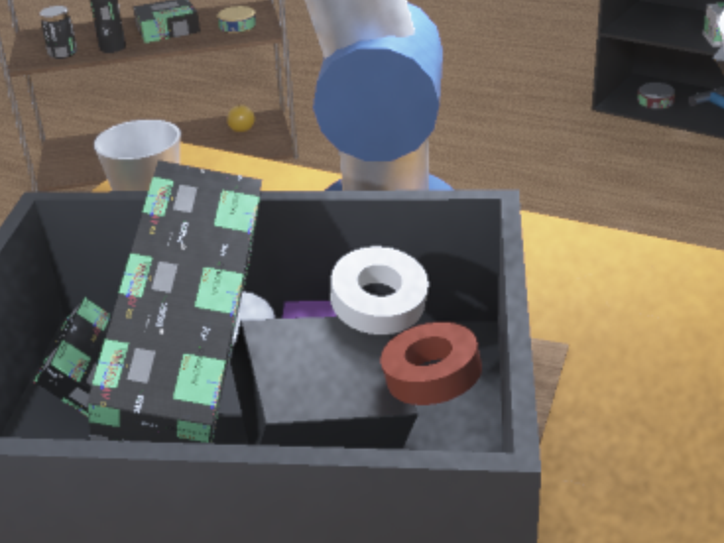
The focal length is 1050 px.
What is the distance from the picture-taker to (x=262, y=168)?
111.8 cm

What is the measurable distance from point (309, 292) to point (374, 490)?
12.01 inches

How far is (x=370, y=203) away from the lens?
81.3 centimetres

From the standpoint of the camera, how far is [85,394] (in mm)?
760

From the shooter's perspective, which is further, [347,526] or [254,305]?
[254,305]

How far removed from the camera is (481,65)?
2861 mm

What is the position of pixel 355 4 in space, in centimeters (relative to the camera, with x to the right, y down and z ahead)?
(-0.6, -21.3, 83.1)

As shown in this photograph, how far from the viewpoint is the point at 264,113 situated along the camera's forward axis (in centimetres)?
266.7

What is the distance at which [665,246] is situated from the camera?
0.955m

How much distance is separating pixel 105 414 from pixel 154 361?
44 millimetres

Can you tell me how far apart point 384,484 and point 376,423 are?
0.110 m

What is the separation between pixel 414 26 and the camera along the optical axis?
0.889 metres

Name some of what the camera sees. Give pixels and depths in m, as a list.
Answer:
- box [315, 386]: 0.688 m

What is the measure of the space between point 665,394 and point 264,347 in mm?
308

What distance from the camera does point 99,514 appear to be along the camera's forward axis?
61.6cm

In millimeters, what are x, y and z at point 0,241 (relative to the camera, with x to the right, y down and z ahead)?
(-275, -23, 788)
